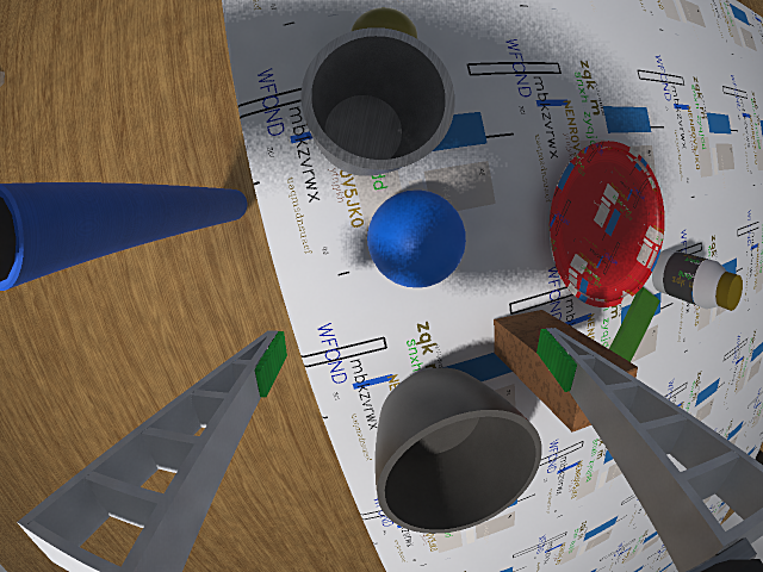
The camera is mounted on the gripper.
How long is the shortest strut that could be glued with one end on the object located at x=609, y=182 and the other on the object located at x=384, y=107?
about 0.109 m

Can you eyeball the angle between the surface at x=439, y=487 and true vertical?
about 9 deg

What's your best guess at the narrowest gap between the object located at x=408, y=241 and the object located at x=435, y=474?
about 0.065 m

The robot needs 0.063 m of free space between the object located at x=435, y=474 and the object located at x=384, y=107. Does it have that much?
yes

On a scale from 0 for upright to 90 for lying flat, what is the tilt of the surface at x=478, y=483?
about 7 deg

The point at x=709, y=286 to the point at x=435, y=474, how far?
about 0.275 m

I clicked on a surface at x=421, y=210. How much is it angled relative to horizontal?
about 39 deg

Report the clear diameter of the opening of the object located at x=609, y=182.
about 0.126 m

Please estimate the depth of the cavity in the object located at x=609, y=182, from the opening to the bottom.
about 0.008 m

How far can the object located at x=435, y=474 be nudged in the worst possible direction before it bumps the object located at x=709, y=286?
about 0.186 m

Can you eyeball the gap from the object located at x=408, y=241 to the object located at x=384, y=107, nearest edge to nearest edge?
about 0.013 m

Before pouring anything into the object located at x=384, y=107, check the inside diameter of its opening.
about 0.055 m

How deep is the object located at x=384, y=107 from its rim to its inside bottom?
about 0.083 m

